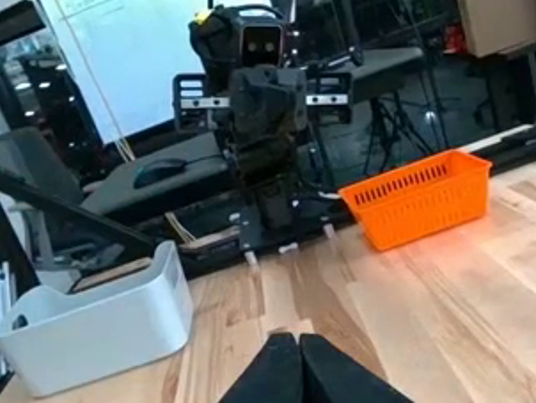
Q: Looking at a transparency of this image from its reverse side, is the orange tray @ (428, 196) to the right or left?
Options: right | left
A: left
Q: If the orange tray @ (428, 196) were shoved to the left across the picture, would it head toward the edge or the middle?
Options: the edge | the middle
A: the middle
